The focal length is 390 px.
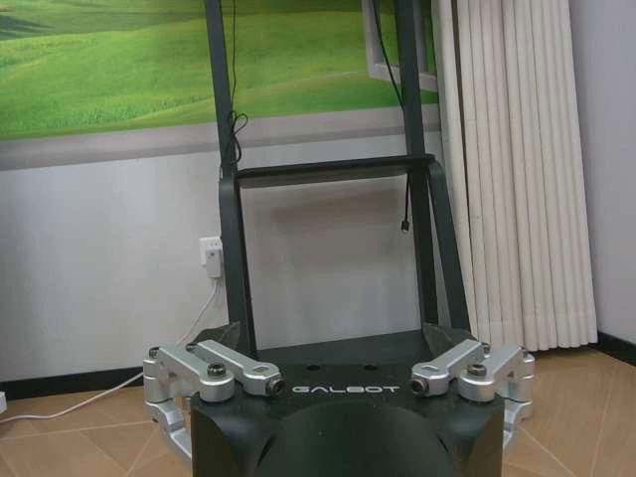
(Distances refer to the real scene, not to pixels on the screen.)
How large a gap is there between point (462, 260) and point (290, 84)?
2.351ft

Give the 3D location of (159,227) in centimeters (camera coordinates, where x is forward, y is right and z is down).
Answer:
(116.1, -46.6, -4.1)

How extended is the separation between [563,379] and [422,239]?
495mm

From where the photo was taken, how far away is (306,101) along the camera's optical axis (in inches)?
45.91

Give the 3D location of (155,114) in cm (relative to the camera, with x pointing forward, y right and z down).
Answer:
(114.0, -47.1, -37.2)

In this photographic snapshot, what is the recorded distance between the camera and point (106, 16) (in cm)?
111.4

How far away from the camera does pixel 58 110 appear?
112.1cm

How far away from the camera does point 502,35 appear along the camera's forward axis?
1.054 m

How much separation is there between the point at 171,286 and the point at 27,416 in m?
0.499

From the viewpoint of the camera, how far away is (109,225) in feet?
3.779

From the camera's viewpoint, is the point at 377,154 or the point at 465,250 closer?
the point at 465,250

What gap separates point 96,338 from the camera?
1.169 meters

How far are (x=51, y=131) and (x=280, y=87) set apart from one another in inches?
26.95

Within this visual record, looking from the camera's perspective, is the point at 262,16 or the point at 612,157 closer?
the point at 612,157

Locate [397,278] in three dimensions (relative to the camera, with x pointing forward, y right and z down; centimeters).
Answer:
(121.7, 26.0, 11.9)

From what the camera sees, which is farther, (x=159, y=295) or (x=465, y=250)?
(x=159, y=295)

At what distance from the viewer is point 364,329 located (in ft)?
3.996

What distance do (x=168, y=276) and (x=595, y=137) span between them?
1.279 meters

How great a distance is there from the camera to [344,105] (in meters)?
1.174

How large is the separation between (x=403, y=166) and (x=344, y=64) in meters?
0.427

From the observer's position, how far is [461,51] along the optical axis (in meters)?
1.045
